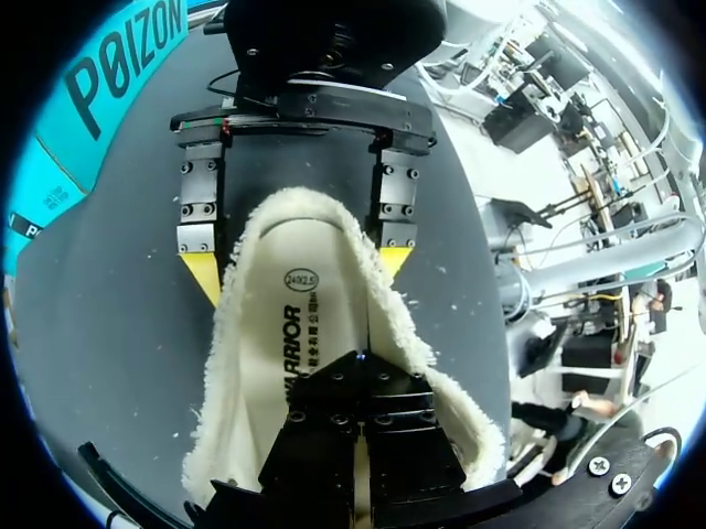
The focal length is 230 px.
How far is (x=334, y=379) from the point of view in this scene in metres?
0.083

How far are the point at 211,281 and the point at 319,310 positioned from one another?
56 millimetres

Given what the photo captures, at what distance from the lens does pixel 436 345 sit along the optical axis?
168 mm

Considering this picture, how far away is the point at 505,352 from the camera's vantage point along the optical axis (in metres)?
0.196

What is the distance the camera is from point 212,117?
7.3cm

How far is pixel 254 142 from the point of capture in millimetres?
153

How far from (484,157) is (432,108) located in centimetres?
165.5

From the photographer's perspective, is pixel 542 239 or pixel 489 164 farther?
pixel 489 164

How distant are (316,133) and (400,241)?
0.410 feet

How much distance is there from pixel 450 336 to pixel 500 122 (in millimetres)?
2016

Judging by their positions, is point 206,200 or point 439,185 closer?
point 206,200

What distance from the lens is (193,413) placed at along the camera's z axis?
0.101 meters

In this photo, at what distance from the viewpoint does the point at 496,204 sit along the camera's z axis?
79.8cm

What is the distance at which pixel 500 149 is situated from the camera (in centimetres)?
164.6

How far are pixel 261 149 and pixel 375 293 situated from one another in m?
0.145

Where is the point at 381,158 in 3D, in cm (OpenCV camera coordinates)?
(1.1, -5.7, 10.8)

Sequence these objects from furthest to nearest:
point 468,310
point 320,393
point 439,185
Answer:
point 439,185 > point 468,310 > point 320,393

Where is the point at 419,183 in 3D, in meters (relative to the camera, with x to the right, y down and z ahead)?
(0.055, -0.080, 0.199)

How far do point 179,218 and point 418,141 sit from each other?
0.524ft

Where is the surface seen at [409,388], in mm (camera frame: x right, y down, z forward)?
(19, 44, 77)

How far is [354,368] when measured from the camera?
92 mm

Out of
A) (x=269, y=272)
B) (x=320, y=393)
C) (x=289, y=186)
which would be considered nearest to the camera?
(x=320, y=393)

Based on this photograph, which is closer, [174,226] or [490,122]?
[174,226]
